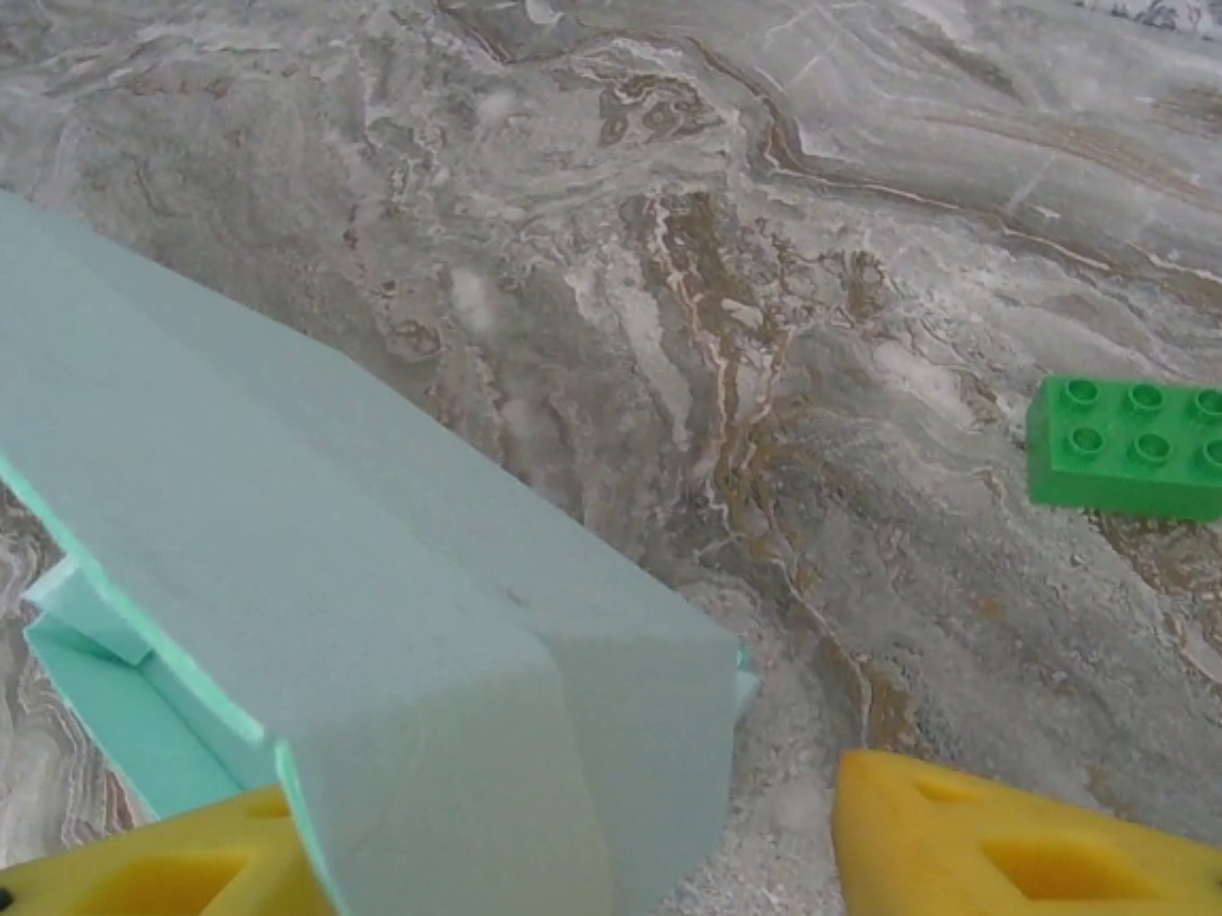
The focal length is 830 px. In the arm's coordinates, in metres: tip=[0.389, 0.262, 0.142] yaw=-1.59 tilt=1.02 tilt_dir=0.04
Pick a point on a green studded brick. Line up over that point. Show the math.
Green studded brick: pixel (1114, 445)
Where the gripper would land: (669, 914)
Error right in the image: about 0.127 m
Error up in the image: about 0.105 m
Image right, in the arm's axes = (cos(yaw), sin(yaw)) = (cos(-1.59), sin(-1.59)) = (-0.019, -1.000)
Image up, in the arm's axes = (-sin(yaw), cos(yaw)) = (1.000, -0.019)
Move = error right * image right + error up * image up = 0.127 * (-0.019, -1.000) + 0.105 * (1.000, -0.019) = (0.103, -0.129) m
Target = tip + move = (0.389, 0.262) + (0.103, -0.129) = (0.492, 0.133) m
Length of the move = sqrt(0.103^2 + (-0.129)^2) = 0.165 m
Already lined up (within 0.02 m)? 0.165 >= 0.02, so no
